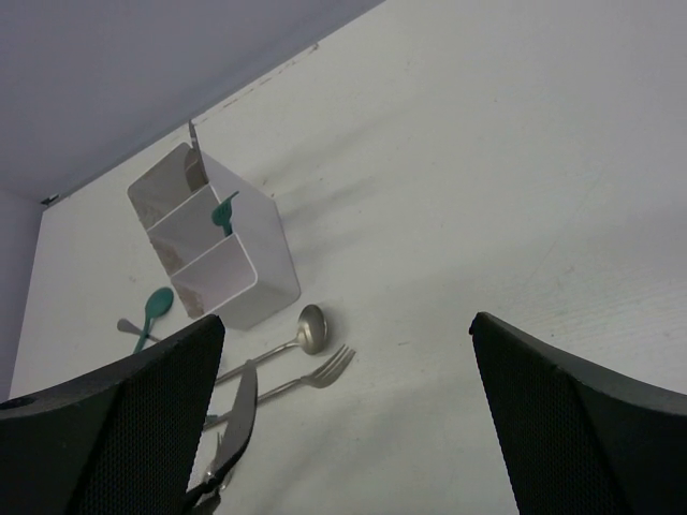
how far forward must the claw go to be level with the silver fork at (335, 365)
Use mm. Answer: Approx. 104 millimetres.
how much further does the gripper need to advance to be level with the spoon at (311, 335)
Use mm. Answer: Approx. 127 millimetres.
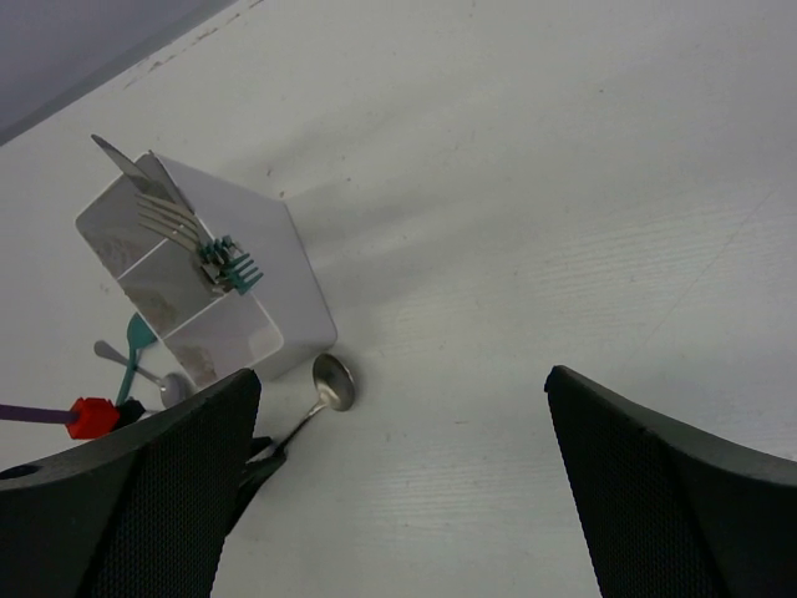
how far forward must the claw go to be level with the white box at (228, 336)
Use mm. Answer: Approx. 159 millimetres.
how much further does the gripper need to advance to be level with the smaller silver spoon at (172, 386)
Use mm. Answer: Approx. 164 millimetres.
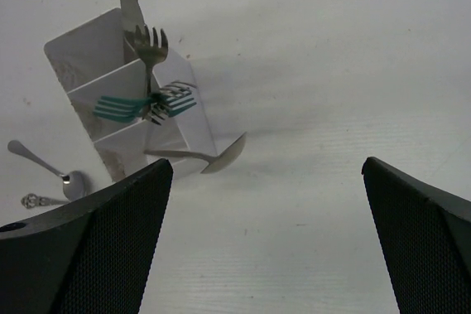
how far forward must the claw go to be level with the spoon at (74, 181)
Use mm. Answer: Approx. 125 millimetres.
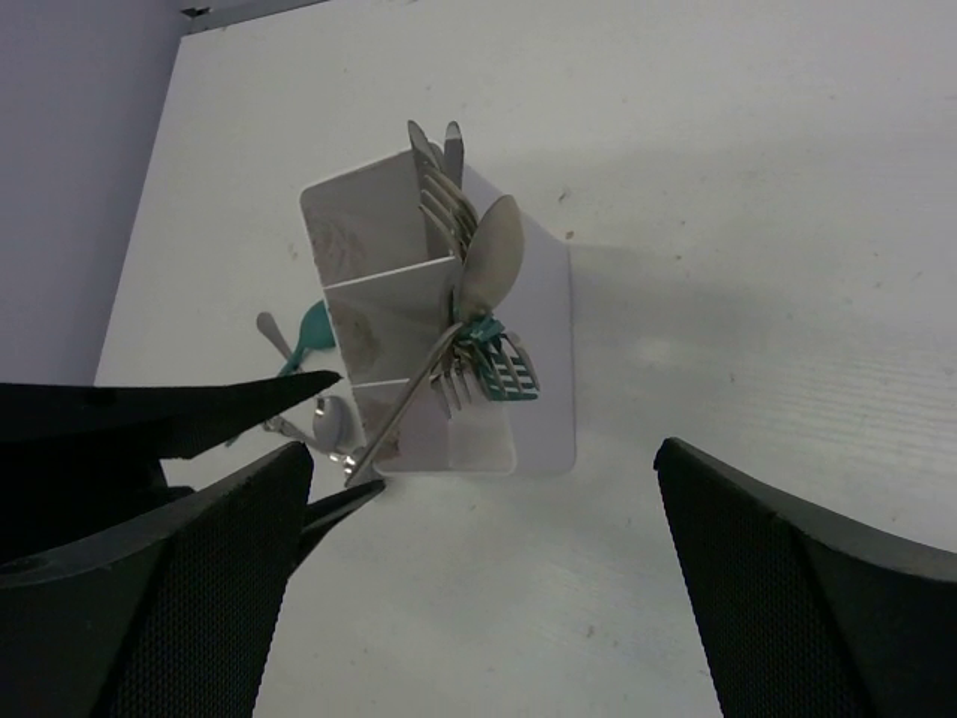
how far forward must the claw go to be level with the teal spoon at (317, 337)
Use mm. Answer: Approx. 236 millimetres.
